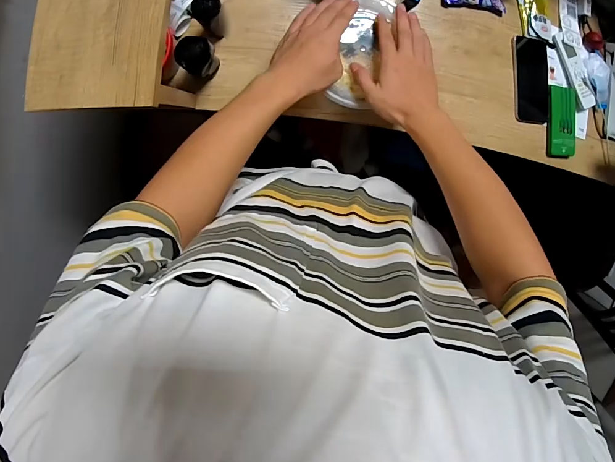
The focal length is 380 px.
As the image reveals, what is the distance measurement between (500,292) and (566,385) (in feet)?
0.48

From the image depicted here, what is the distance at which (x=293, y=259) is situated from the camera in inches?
10.30

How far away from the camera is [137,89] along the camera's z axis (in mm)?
326

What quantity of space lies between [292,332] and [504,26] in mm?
653

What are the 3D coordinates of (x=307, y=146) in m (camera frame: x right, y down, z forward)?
(-0.001, -0.263, 1.166)

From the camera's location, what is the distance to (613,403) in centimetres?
125.5

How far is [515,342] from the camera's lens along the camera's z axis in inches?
10.84

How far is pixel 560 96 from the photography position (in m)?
0.57

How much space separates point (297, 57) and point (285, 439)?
0.40 meters

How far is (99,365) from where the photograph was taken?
174mm

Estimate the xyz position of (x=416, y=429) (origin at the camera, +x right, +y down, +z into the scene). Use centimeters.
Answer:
(5.3, 9.5, 16.1)

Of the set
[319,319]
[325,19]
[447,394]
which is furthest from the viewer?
[325,19]

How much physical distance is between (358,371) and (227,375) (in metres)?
0.07

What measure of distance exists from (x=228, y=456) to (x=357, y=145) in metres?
1.20

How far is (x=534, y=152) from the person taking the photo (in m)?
0.62

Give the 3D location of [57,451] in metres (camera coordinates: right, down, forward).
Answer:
(-0.125, 0.107, 0.134)

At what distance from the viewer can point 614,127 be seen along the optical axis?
57.0cm

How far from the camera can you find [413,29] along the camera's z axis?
0.45 metres

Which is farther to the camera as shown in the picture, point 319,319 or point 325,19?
point 325,19

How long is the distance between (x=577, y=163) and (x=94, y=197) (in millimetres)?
1239

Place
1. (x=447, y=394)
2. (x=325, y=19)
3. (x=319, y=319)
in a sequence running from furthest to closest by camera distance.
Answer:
(x=325, y=19) > (x=319, y=319) > (x=447, y=394)

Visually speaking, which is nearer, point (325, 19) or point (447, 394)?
point (447, 394)
